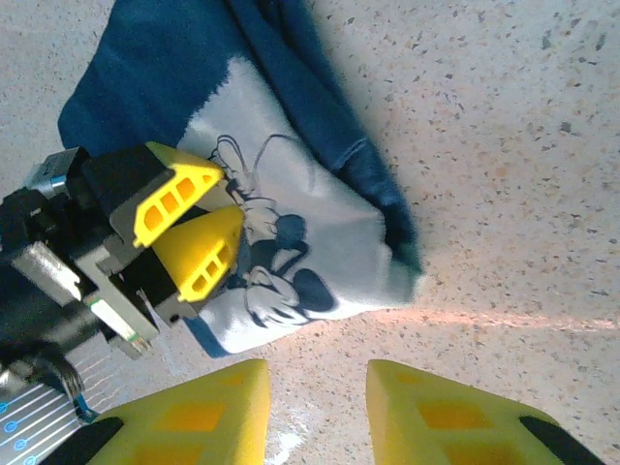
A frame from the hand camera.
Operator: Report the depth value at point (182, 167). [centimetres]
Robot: It's about 18.1 cm away.
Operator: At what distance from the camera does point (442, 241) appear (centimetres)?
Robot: About 18.2 cm.
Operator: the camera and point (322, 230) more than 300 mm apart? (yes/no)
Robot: no
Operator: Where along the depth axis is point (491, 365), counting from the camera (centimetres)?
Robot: I'd say 19.0 cm.
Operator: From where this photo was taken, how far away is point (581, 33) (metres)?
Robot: 0.128 m, roughly.
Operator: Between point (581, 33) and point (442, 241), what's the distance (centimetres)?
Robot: It's about 9.5 cm.
